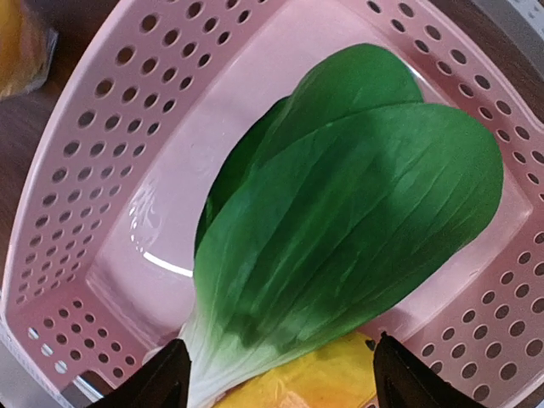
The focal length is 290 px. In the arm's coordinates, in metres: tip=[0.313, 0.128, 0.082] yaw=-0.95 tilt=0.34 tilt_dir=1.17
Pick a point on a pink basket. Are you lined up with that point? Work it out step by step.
Pink basket: at (174, 78)
Where the gripper would land: (286, 337)
Offset right in the image ≈ -0.056 m
Offset up in the image ≈ 0.110 m
Image right, in the arm's axes = (cos(yaw), sin(yaw)) = (cos(-0.95), sin(-0.95)) = (0.582, -0.813)
Image up, in the arm's axes = (-sin(yaw), cos(yaw)) = (0.813, 0.582)
Move = offset right × image right + offset up × image up = -0.056 × (0.582, -0.813) + 0.110 × (0.813, 0.582) = (0.057, 0.110) m
Goal = tip + move = (0.313, 0.128) + (0.057, 0.110) = (0.370, 0.238) m
Length of the move = √(0.057² + 0.110²) = 0.124 m
Lined up (within 0.02 m)? 0.124 ≥ 0.02, so no
